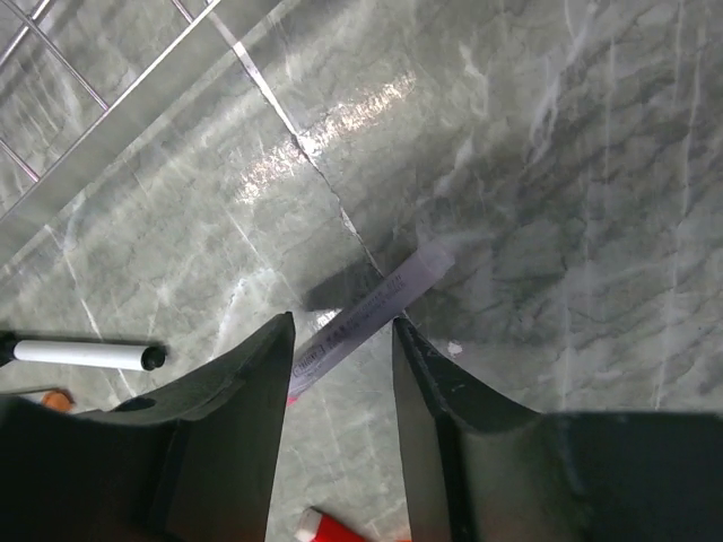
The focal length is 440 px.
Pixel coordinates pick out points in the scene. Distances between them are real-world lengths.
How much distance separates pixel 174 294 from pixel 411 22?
0.126 metres

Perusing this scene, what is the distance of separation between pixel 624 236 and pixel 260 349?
105mm

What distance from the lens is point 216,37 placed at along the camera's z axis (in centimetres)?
12.9

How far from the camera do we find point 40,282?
185 millimetres

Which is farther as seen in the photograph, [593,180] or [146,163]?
[146,163]

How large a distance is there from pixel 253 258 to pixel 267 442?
0.225ft

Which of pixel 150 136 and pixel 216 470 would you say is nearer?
pixel 216 470

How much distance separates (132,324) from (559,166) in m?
0.169

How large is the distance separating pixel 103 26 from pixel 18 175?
0.070m

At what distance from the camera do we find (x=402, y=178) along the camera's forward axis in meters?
0.133

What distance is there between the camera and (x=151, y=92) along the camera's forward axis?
140 mm

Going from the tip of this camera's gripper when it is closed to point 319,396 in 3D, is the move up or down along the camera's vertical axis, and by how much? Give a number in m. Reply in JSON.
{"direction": "down", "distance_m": 0.031}

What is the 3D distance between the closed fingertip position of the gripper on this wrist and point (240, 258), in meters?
0.044

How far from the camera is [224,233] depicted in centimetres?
15.5

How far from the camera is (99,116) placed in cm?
14.1

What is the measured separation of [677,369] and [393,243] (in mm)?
97

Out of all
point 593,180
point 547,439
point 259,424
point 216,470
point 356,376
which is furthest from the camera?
point 356,376

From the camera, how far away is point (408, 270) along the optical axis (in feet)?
0.459

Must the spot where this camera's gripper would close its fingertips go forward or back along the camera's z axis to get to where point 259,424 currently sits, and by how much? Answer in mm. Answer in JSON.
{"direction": "back", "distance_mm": 50}

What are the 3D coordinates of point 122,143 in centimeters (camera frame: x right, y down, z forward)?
(-8.1, -4.4, 15.0)

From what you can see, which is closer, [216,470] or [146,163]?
[216,470]

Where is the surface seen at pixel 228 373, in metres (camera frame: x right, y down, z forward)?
(-0.028, 0.021, 0.094)

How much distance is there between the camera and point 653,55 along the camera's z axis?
10.7 cm

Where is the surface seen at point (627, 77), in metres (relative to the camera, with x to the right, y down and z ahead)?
(0.067, -0.049, 0.110)

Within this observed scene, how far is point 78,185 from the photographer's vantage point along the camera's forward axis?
161 millimetres

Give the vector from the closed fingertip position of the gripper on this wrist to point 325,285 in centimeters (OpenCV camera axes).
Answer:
(-0.6, -1.4, 0.4)

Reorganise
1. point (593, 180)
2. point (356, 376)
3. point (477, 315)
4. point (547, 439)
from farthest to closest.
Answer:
point (356, 376) > point (477, 315) > point (593, 180) > point (547, 439)
